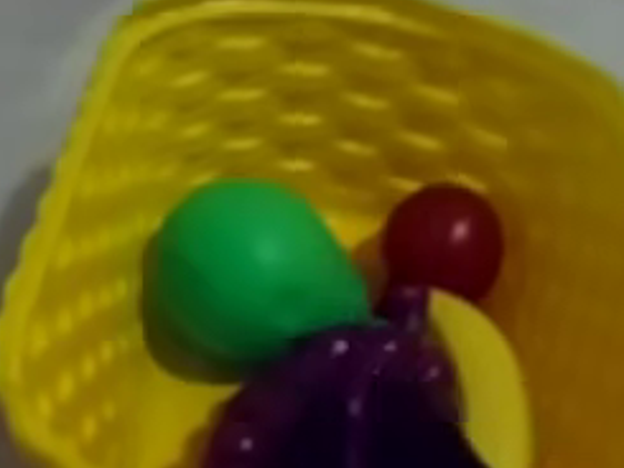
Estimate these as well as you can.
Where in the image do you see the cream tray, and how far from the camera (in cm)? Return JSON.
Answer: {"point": null, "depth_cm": null}
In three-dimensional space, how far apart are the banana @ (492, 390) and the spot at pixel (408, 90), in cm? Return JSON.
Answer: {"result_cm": 12.6}
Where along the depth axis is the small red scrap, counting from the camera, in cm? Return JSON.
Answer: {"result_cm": null}
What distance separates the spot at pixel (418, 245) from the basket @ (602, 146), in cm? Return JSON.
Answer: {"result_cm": 8.1}
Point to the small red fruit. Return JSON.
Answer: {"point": [444, 240]}
